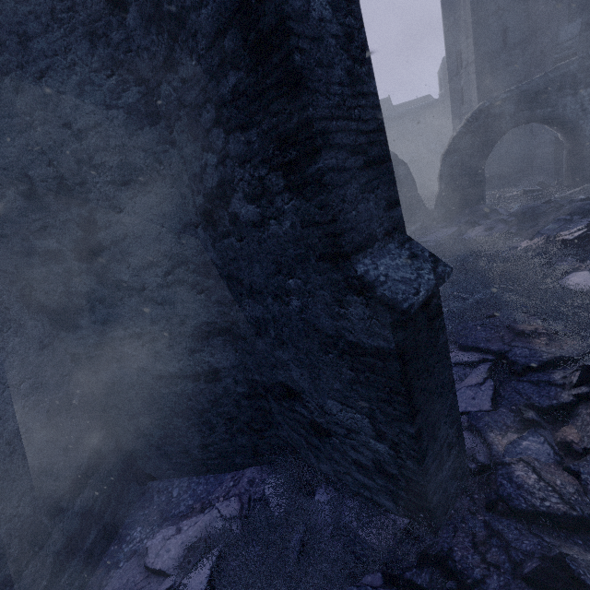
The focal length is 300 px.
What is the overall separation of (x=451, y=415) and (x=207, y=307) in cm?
219

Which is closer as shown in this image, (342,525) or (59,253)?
(342,525)

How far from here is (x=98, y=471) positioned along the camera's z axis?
316 cm

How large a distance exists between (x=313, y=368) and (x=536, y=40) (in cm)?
2000

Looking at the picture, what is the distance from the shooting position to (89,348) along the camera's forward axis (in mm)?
3125

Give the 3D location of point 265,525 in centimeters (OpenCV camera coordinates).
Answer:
(-24, 189, 242)

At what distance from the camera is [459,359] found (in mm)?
3654

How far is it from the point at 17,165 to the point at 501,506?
15.1 feet

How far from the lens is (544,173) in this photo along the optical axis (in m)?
15.0

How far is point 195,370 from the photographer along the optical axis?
10.1ft

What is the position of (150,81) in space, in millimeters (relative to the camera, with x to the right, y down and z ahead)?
(-1046, -1547, 2139)

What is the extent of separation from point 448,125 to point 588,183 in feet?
100

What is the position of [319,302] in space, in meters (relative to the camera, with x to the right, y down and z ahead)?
(0.15, 0.05, 1.85)

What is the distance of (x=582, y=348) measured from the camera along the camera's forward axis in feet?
10.5

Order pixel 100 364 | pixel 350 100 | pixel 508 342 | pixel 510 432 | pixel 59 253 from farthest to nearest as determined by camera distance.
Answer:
1. pixel 508 342
2. pixel 100 364
3. pixel 59 253
4. pixel 510 432
5. pixel 350 100

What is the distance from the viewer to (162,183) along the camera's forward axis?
2443mm

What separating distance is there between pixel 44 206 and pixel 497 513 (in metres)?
4.33

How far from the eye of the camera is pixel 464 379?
345cm

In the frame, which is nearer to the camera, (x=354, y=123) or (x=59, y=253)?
(x=354, y=123)

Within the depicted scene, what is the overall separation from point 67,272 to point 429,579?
146 inches

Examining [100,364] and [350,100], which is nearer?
[350,100]

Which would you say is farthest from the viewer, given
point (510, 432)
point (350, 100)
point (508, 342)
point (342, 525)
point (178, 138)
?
point (508, 342)

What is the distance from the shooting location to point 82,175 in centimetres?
249
